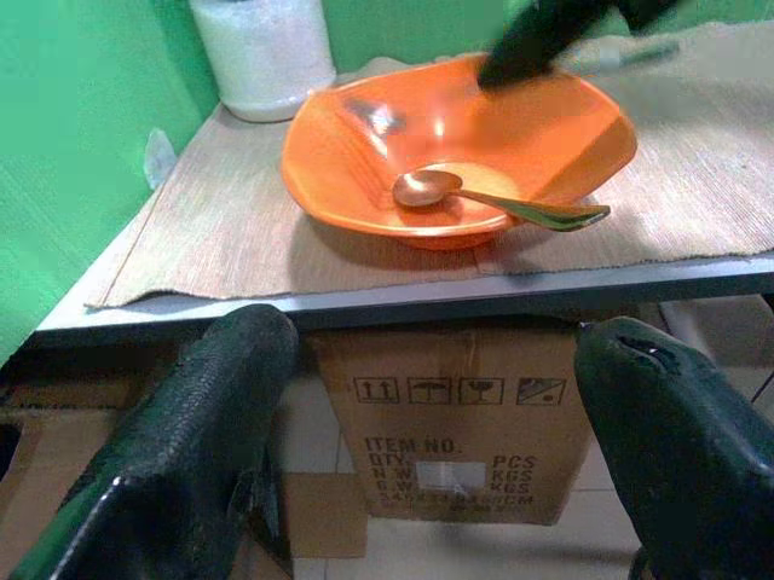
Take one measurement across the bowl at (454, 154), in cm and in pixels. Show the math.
Actual size ≈ 18.3 cm
Opposite edges: (289, 191), (625, 117)
Size in pixels = √((625 − 289)² + (191 − 117)²) = 344 px
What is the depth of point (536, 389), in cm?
50.0
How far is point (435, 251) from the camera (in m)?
0.284
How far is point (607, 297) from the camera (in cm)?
26.0
